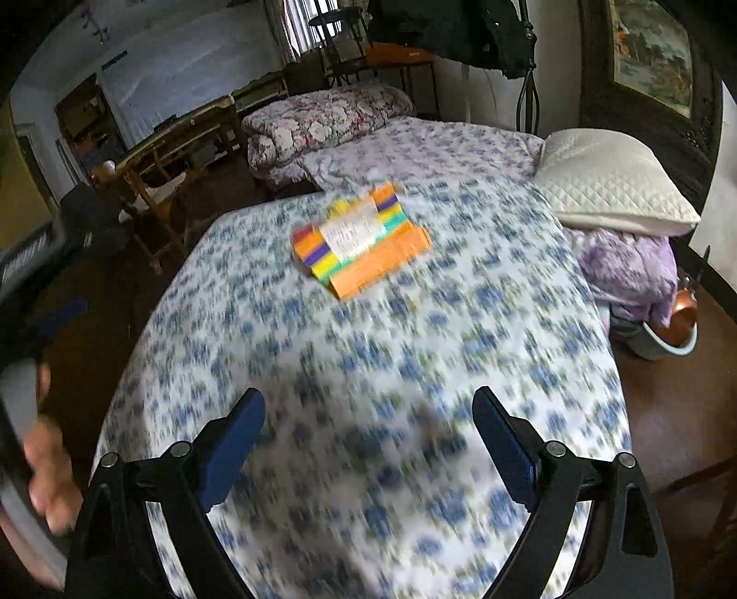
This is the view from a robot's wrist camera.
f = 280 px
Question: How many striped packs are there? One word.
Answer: One

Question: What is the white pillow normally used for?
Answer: It is used to support the head while resting or sleeping.

Question: Find the distance between the purple floral sheet at (x=438, y=143) and the camera.
Answer: around 96.0 centimeters

Question: How far are the purple floral sheet at (x=438, y=143) and the striped pack at (x=362, y=237) from each other?
Answer: around 97.9 centimeters

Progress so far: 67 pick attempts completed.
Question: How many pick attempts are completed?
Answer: 67 pick attempts

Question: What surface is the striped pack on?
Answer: It is on a white cloth with a blue floral pattern.

